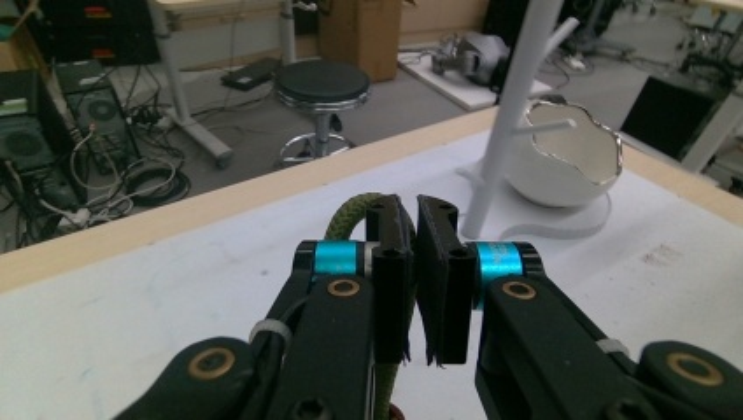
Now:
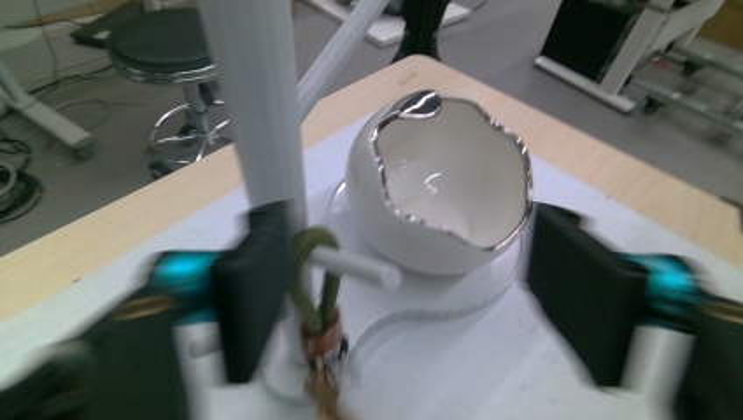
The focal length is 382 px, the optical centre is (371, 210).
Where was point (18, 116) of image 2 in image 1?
[179, 131]
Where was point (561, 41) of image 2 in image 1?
[642, 119]
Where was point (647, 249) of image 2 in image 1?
[710, 228]
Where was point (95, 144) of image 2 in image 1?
[232, 158]
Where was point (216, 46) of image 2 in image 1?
[531, 27]
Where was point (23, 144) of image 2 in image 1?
[180, 152]
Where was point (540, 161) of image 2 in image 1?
[625, 169]
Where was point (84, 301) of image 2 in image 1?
[333, 195]
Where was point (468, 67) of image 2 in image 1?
hidden
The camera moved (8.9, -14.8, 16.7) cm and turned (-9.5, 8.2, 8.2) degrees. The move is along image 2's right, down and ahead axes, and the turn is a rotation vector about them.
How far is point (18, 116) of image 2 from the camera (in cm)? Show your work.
Match in image 1: (179, 131)
Lens distortion: small
With the camera's turn undone = (179, 131) rotated by (9.5, -8.2, -8.2) degrees = (77, 88)
Parallax in x = 77 - 18 = 59 px
Pixels from centre = 77 - 371 = -294 px
Depth = (focal length * move right - pixels from centre * move ahead) / parallax = (382 * 8.9 - (-294) * 16.7) / 59 = (3399.8 - (-4909.8)) / 59 = 8309.6 / 59 = 140.8 cm
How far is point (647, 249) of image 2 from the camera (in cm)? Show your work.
Match in image 1: (710, 228)
Lens distortion: small
With the camera's turn undone = (710, 228) rotated by (9.5, -8.2, -8.2) degrees = (622, 125)
Parallax in y = 125 - 249 = -124 px
Pixels from centre = 125 - 210 = -85 px
Depth = (focal length * move down - pixels from centre * move ahead) / parallax = (382 * (-14.8) - (-85) * 16.7) / (-124) = (-5653.6 - (-1419.5)) / (-124) = -4234.1 / (-124) = 34.1 cm
